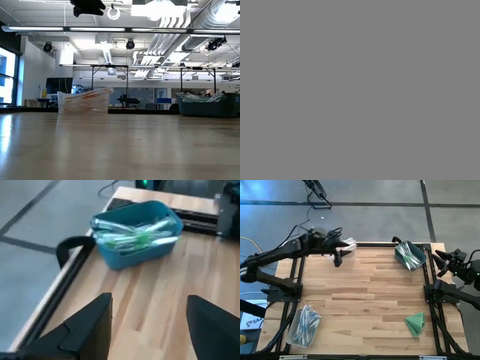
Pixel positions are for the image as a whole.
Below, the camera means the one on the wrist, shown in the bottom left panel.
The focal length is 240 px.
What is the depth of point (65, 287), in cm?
53.7
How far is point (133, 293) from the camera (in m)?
0.532
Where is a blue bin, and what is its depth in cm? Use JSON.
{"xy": [126, 260], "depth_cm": 55.7}
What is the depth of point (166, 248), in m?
0.586
